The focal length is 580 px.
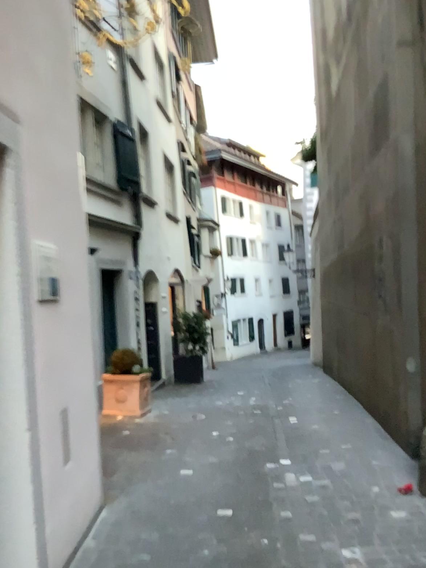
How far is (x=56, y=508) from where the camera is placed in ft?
9.73

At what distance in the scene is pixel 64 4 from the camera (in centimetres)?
396

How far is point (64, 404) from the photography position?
131 inches

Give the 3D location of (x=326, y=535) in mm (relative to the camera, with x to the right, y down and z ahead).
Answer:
(663, 1476, 3397)

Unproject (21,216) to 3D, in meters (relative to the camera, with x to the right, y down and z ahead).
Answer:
(-0.89, -0.31, 2.69)

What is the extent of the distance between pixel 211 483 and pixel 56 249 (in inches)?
90.0

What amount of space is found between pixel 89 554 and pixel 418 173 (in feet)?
12.4

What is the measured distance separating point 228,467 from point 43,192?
2912mm

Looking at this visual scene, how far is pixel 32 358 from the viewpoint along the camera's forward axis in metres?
2.71

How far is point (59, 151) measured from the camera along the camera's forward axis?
11.3ft

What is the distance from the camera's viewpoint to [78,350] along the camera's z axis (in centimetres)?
367

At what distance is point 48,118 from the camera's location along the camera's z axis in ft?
10.6

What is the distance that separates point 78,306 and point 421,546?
2.45 m

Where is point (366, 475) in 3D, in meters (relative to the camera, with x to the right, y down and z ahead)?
(1.19, 1.49, 4.50)

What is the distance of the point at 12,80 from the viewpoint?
2700 millimetres

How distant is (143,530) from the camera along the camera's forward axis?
352cm
